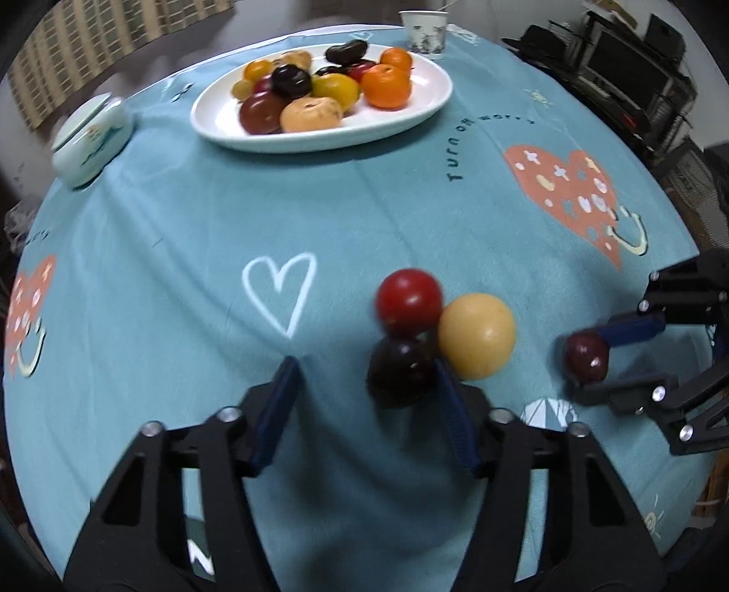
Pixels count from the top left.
Distance of the teal tablecloth at x=182, y=236 from the lens? A rough figure will do. Tell me briefly. Answer: The camera is 0.16 metres from the teal tablecloth at x=182, y=236.
Can you tell how much farther the camera is from the surface at x=160, y=126 than from the dark purple plum at x=401, y=372? A rough figure will do. Tell me briefly. Answer: By about 0.12 metres.
Tell me how far into the scene the surface at x=500, y=283 sits, measured from the camera. A rough figure will do. Tell me briefly. Answer: It's about 0.15 metres away.
How far off is the yellow fruit at x=476, y=334 from whoever took this picture? A rough figure will do. Tell me briefly. Answer: About 0.11 metres from the camera.
Is the white outlined heart at x=278, y=287 located more distant from the camera compared to the red fruit at x=410, y=301? Answer: yes
Judging by depth only, is the surface at x=283, y=260 nearer to the viewer than the white oval plate at x=428, y=90? Answer: yes
